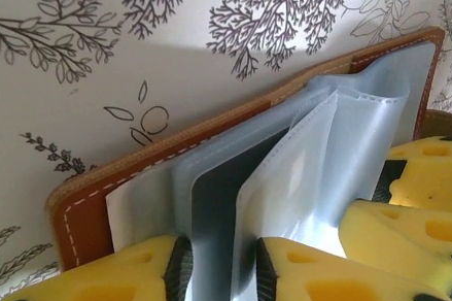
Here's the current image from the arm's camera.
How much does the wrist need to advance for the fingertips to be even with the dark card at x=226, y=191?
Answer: Approx. 0.9 centimeters.
